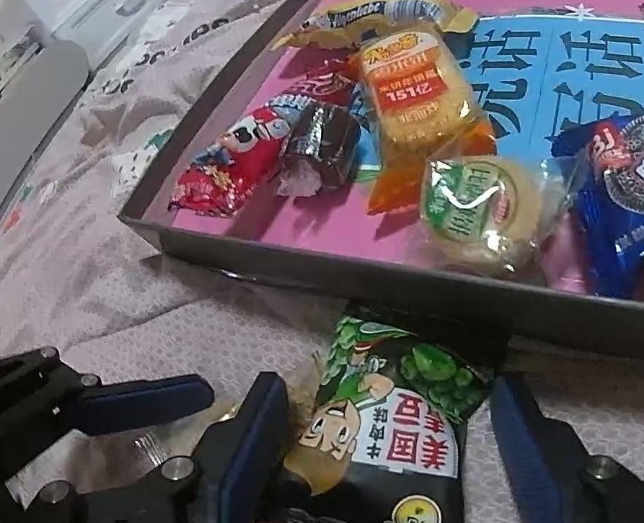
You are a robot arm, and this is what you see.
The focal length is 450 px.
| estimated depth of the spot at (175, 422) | 16 centimetres |
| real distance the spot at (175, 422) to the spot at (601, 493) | 15 centimetres |
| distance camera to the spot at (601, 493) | 6 centimetres |
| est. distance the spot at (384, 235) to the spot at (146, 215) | 13 centimetres |
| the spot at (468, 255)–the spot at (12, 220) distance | 53 centimetres |
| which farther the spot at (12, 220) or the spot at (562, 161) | the spot at (12, 220) |
